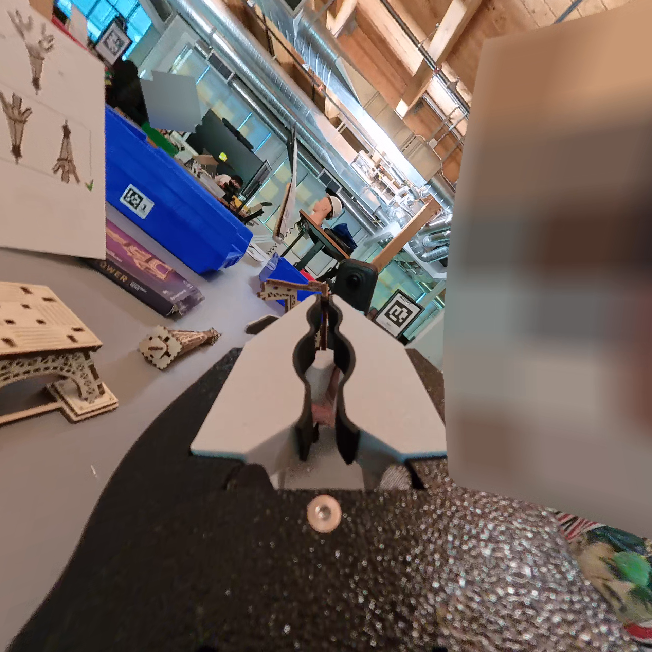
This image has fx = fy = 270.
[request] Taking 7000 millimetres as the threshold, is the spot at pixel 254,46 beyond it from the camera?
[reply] No
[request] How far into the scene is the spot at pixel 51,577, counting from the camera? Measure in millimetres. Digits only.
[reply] 97
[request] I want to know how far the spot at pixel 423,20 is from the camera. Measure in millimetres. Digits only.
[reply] 2815
